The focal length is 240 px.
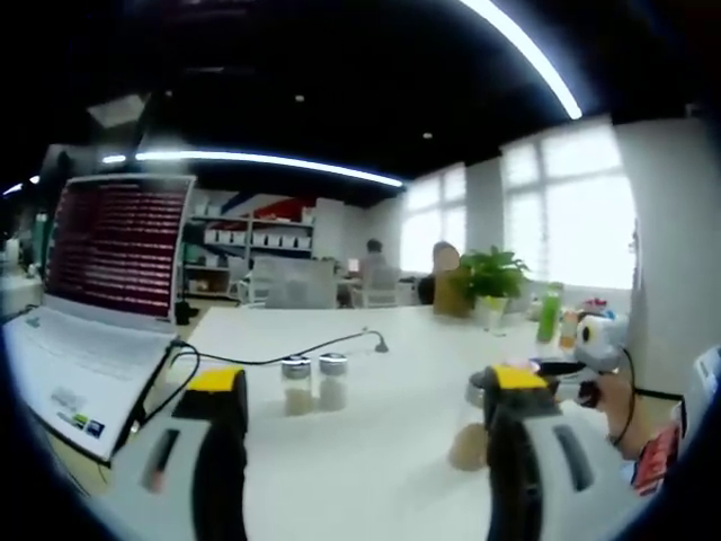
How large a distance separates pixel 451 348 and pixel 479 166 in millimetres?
2987

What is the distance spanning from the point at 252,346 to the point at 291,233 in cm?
448.2

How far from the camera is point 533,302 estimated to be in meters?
1.053

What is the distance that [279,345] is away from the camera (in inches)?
23.73

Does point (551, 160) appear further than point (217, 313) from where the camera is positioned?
Yes

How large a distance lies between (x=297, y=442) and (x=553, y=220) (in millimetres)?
2752

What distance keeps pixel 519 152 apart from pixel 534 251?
1233 millimetres

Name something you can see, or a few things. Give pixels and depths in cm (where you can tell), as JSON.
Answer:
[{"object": "seated person", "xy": [370, 262], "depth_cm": 288.7}, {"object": "open laptop", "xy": [101, 293]}, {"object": "long white table", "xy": [372, 382], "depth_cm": 44.4}]

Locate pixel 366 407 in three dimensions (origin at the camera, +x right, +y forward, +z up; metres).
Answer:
(-0.001, 0.349, -0.235)

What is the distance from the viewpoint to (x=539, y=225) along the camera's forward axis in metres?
2.068

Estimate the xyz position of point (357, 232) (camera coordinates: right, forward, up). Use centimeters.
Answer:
(-21.1, 527.0, 79.3)

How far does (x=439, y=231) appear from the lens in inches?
138.69

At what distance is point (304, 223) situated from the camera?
4.790 metres

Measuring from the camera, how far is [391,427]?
0.293 meters

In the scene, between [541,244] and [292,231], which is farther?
[292,231]

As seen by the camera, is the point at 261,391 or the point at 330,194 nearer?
the point at 261,391

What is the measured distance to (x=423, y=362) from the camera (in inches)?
21.94

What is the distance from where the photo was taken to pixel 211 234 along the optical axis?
13.193ft
